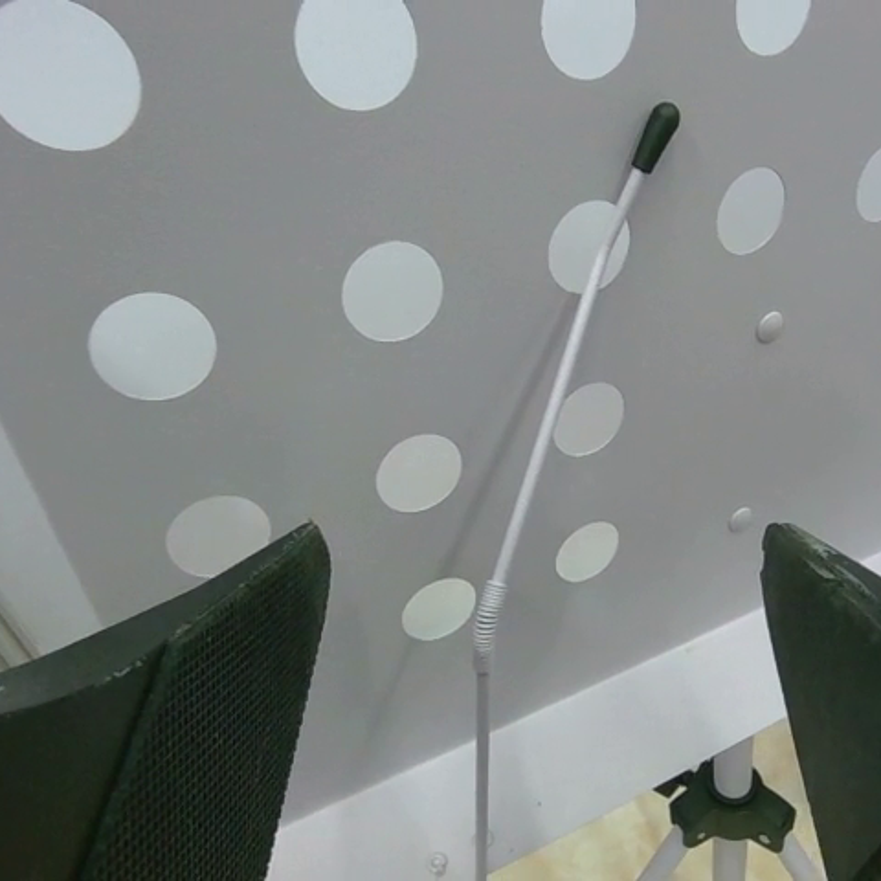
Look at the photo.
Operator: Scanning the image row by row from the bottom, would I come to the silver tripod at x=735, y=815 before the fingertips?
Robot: yes
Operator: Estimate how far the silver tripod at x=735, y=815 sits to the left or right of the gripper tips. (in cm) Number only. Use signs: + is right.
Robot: 9.7
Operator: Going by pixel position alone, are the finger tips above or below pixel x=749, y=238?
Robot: below
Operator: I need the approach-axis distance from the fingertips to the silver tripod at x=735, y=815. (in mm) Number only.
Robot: 33
